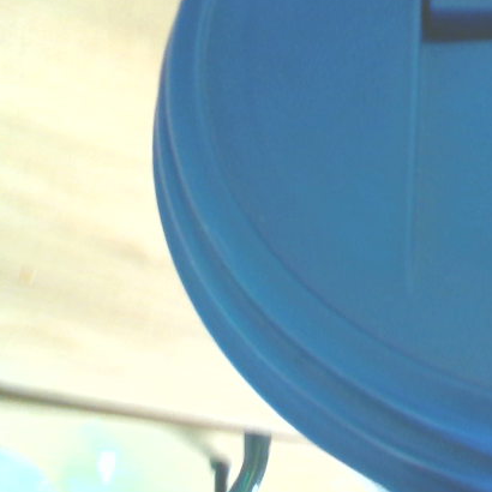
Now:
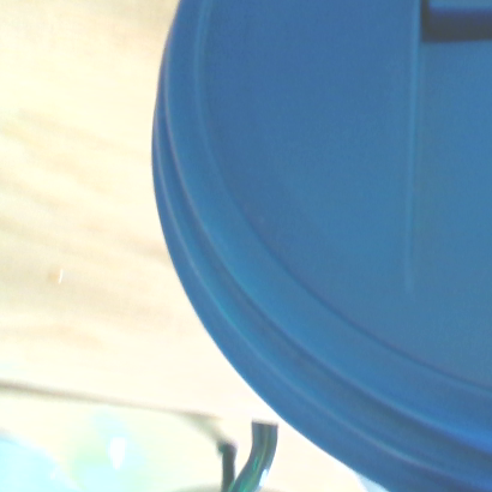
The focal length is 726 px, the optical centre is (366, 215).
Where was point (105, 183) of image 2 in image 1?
[76, 178]
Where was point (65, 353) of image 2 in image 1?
[40, 358]
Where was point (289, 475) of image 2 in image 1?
[280, 490]
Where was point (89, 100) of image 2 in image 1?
[57, 90]
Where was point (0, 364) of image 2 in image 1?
out of view
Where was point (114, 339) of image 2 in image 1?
[90, 343]
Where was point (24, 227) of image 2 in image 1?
out of view
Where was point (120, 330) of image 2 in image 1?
[96, 334]
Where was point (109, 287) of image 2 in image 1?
[84, 288]
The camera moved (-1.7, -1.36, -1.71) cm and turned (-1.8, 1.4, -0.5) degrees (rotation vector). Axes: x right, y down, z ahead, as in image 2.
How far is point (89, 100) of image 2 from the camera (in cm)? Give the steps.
Same point in image 1: (57, 90)
Lens distortion: small
Without the rotation = (57, 90) rotated by (1.8, -1.4, 0.5) degrees = (35, 62)
Parallax in x = 35 - 89 = -54 px
Pixels from centre = 35 - 366 = -331 px
Depth = (focal length * move right - pixels from centre * move ahead) / parallax = (726 * (-1.7) - (-331) * (-1.71)) / (-54) = (-1234.2 - 566.01) / (-54) = -1800.21 / (-54) = 33.3 cm
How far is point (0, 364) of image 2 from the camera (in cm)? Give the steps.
Same point in image 1: out of view, so can't triangulate
Depth ~ 40.3 cm
